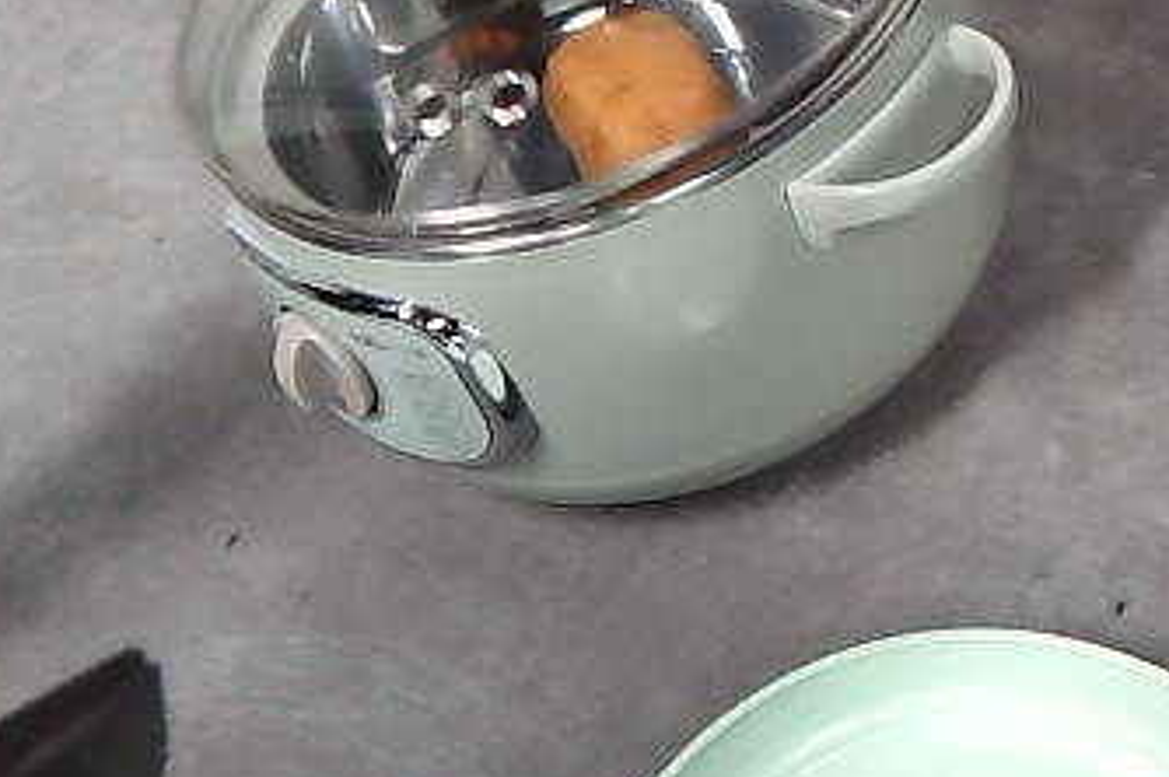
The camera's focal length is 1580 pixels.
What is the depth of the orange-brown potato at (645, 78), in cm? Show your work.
True size ~ 5.3 cm
Endpoints: (554, 124), (701, 50)
Apparent size = sqrt((701 - 554)**2 + (124 - 50)**2) = 165 px
Distance = focal length * true size / apparent size = 1580 * 5.3 / 165 = 50.8 cm
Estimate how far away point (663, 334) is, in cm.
42.8
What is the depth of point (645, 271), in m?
0.41
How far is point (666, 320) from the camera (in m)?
0.42
